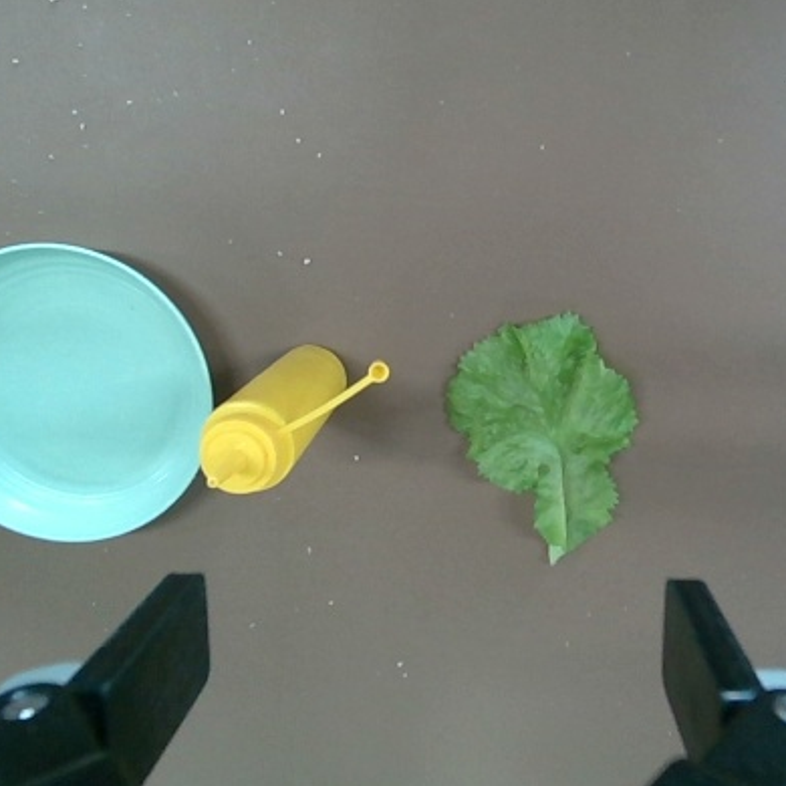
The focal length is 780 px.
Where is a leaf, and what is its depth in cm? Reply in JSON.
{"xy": [541, 410], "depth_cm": 51.5}
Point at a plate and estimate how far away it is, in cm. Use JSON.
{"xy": [57, 385], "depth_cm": 51.7}
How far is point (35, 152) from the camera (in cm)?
49.5
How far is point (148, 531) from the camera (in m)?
0.540
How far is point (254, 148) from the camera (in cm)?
49.4
